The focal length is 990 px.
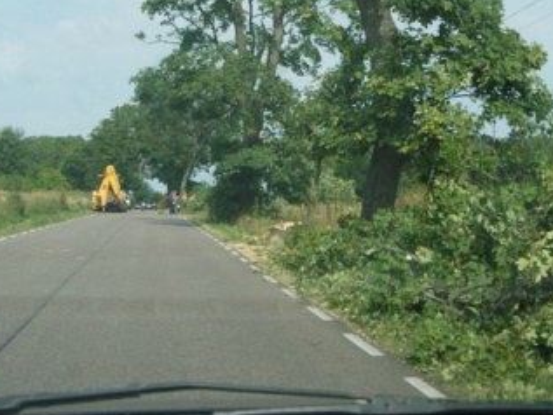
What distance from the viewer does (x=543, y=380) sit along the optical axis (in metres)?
8.46

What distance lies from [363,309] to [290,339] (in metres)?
1.92

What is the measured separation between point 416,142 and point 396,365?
880 cm

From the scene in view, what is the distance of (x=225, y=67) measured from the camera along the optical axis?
4048cm

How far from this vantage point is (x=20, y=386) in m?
7.53

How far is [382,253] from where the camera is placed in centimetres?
1249

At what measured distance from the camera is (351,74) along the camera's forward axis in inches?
768

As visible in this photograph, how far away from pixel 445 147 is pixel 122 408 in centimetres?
1430

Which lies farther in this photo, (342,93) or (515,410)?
(342,93)

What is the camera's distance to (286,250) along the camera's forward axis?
21.7 metres

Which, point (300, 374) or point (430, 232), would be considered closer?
point (300, 374)

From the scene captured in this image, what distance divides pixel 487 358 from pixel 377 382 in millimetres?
1227

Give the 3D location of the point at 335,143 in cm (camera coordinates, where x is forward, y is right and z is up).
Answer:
(1887, 113, 122)

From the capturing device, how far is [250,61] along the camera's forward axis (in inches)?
1617

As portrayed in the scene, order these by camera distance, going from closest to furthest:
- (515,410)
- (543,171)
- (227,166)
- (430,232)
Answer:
(515,410), (543,171), (430,232), (227,166)

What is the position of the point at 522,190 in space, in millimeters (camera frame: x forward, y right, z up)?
(11176, 2770, 189)

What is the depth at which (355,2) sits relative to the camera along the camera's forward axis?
19931 millimetres

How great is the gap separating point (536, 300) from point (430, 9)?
29.6ft

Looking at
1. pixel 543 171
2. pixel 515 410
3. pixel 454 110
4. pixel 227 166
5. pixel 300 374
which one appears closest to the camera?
pixel 515 410

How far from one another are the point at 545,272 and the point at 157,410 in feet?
22.9

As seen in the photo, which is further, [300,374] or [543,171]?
[543,171]

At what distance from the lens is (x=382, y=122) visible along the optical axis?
1835 cm

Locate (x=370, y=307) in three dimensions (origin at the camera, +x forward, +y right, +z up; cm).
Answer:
(1200, 113, -121)
